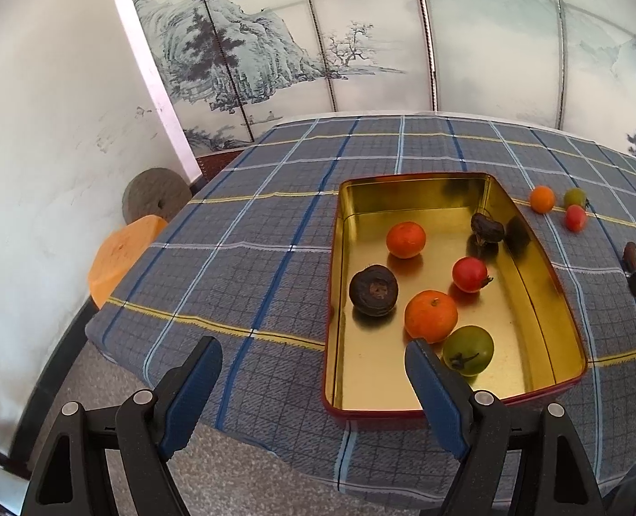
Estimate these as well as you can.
Depth of the spot at (384, 235) from the viewer, in cm?
=> Roughly 29.5 centimeters
Depth to the spot at (349, 233), please. I need it in cm.
=> Roughly 30.5 centimeters
Determine the additional camera distance of the spot at (236, 410) over the spot at (391, 415). I need it in cm.
=> Roughly 6.0 centimeters
Is the spot at (512, 203) in front of the spot at (177, 236), as seen from the camera?
=> Yes
Can you tell if the spot at (180, 419) is more than 4.7 centimeters away from the camera?
=> Yes
Next, the distance between the spot at (349, 233) and the spot at (236, 410). I need it in cm.
=> Roughly 21.1 centimeters
The spot at (384, 235) and the spot at (180, 419): distance, in cm?
=> Roughly 26.6 centimeters
